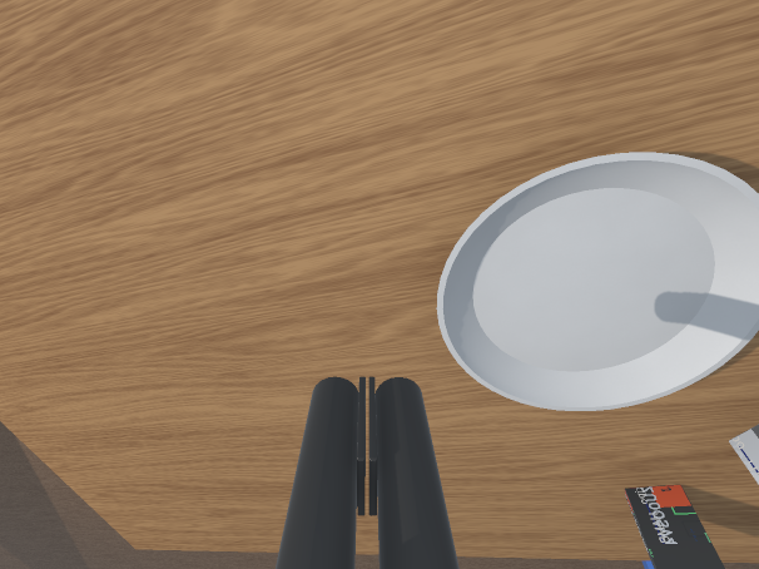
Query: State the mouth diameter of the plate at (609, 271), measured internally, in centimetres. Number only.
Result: 13.4
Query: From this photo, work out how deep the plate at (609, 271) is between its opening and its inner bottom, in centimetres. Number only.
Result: 1.2
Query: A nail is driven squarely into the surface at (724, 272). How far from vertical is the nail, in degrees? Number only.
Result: 34
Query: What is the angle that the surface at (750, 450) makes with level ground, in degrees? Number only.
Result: 90
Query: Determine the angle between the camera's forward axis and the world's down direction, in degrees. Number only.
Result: 34
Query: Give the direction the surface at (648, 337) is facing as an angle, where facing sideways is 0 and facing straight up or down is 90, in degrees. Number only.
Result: 90
